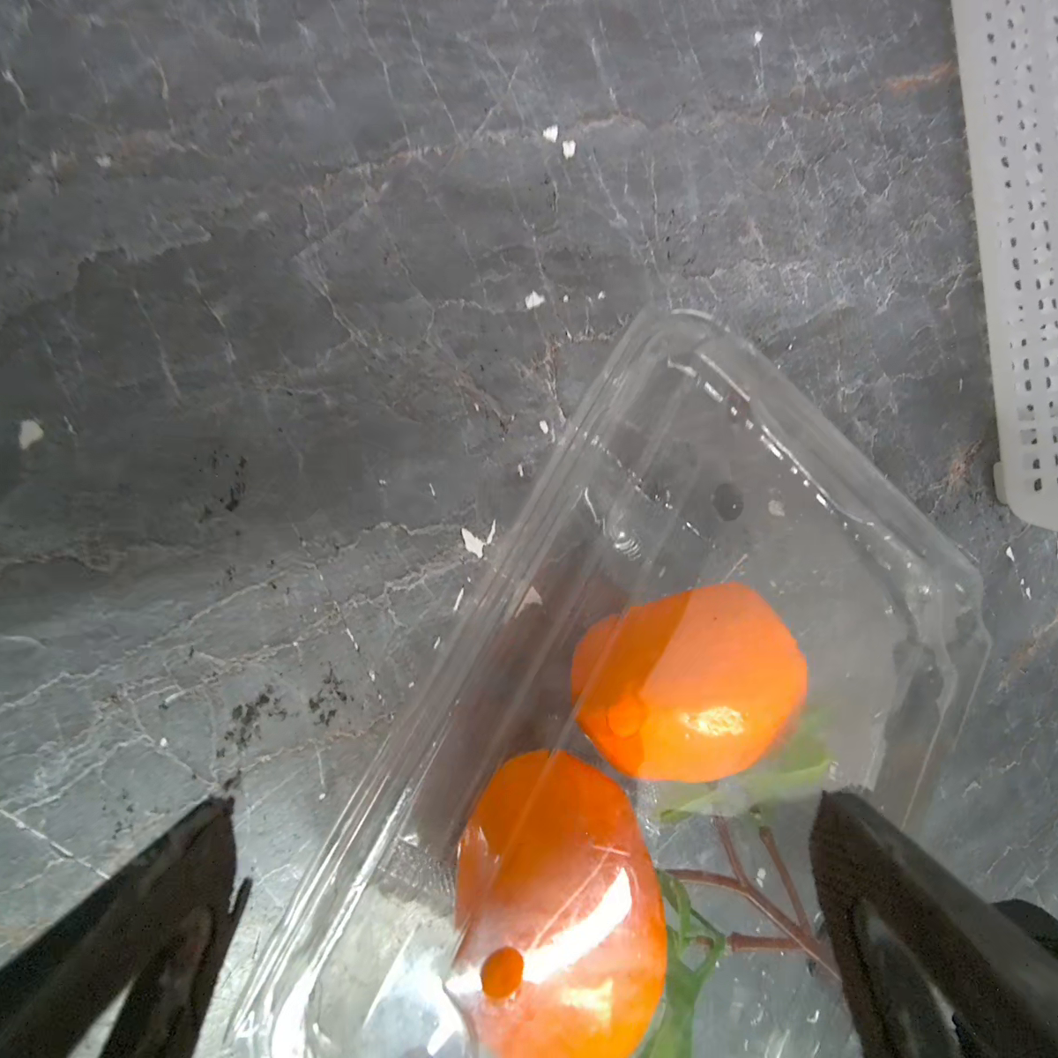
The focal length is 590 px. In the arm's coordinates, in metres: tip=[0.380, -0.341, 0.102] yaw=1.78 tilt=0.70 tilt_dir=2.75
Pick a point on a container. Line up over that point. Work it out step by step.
Container: at (699, 482)
Going straight down, the gripper lands at: (405, 719)
Error right in the picture ≈ 0.106 m
Error up in the picture ≈ 0.069 m
Picture right, in the arm's axes = (cos(yaw), sin(yaw)) = (cos(1.78), sin(1.78)) = (-0.208, 0.978)
Picture up, in the arm's axes = (-sin(yaw), cos(yaw)) = (-0.978, -0.208)
Move = error right * picture right + error up * picture up = 0.106 * (-0.208, 0.978) + 0.069 * (-0.978, -0.208) = (-0.090, 0.089) m
Target = tip + move = (0.380, -0.341) + (-0.090, 0.089) = (0.290, -0.252) m
Length of the move = sqrt((-0.090)^2 + 0.089^2) = 0.127 m
Lined up before moving (within 0.02 m)? 0.127 >= 0.02, so no
